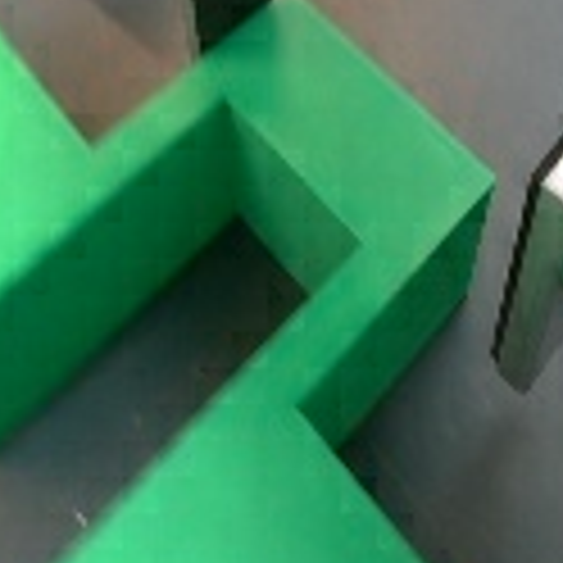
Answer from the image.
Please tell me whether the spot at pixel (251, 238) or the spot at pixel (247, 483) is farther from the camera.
spot at pixel (251, 238)
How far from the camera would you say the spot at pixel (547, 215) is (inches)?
4.6
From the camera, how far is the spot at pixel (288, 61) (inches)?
6.8
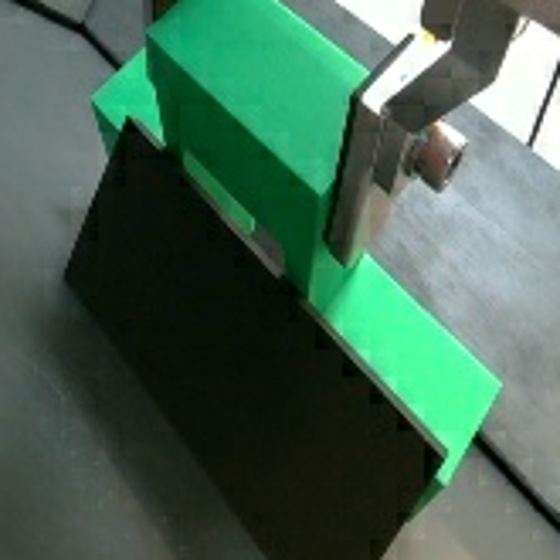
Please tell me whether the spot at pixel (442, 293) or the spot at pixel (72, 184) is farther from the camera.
spot at pixel (442, 293)
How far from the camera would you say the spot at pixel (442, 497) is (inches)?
10.2
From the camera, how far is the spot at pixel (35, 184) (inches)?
8.4
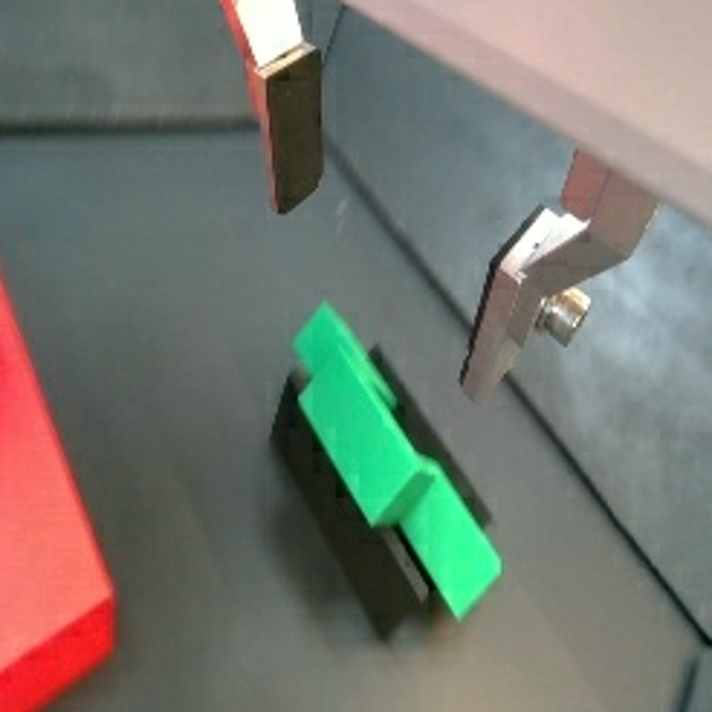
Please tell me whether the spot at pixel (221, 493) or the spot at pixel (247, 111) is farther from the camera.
spot at pixel (247, 111)
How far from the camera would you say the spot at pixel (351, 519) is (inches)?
10.0
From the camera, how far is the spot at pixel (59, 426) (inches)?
9.8
